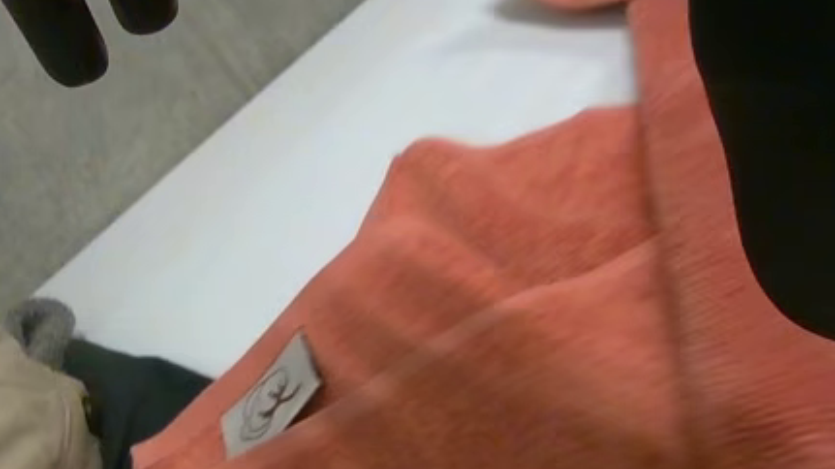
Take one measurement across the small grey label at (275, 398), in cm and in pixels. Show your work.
True size ≈ 4.9 cm
Edges: (227, 453), (312, 358)
Size in the image = √((312 - 227)² + (453 - 358)²) = 127 px
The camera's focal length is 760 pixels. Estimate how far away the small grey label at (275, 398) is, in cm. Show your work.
Depth = focal length × true size / size in the image = 760 × 4.9 / 127 = 29.3 cm
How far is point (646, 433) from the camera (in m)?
0.181
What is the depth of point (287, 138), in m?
0.549
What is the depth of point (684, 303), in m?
0.197
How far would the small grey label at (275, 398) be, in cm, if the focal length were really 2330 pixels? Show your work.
Depth = focal length × true size / size in the image = 2330 × 4.9 / 127 = 89.9 cm
